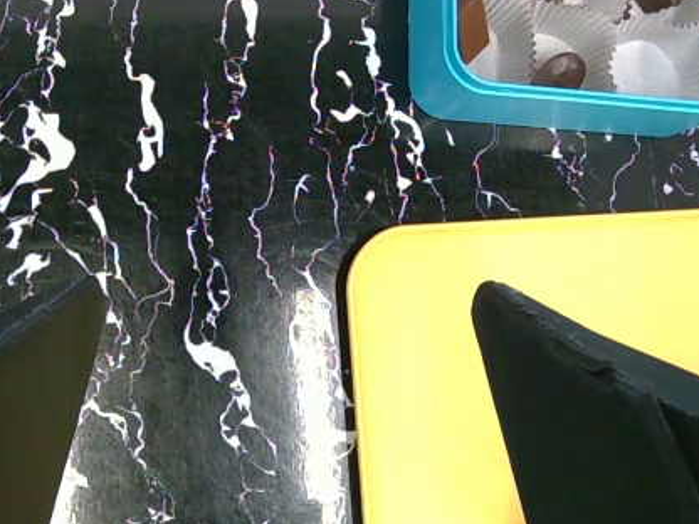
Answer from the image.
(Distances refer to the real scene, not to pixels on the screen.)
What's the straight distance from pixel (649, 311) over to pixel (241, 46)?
~0.282 m.
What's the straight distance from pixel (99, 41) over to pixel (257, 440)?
~0.226 m.
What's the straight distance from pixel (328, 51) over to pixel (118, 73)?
~0.116 m.
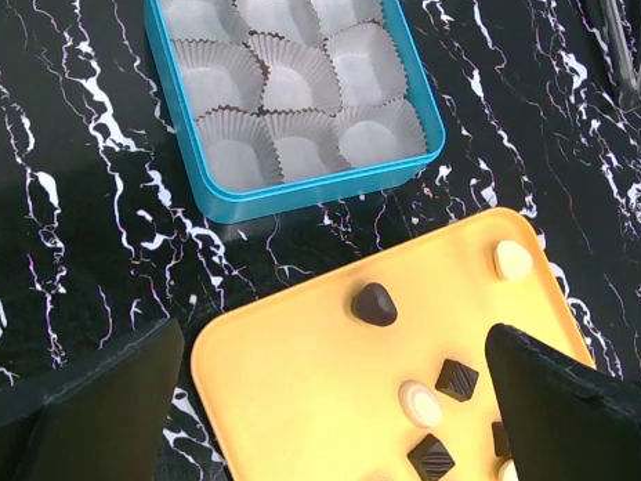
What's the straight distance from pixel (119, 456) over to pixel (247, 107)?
~0.329 m.
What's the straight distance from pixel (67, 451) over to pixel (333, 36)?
~0.399 m.
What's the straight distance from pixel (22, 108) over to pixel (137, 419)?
~0.333 m.
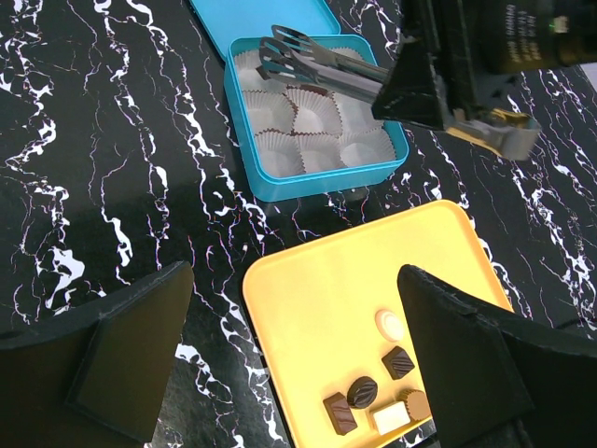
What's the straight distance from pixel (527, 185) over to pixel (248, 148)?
~0.421 m.
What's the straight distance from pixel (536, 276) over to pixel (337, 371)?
~0.314 m.
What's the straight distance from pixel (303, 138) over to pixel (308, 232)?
~0.111 m.
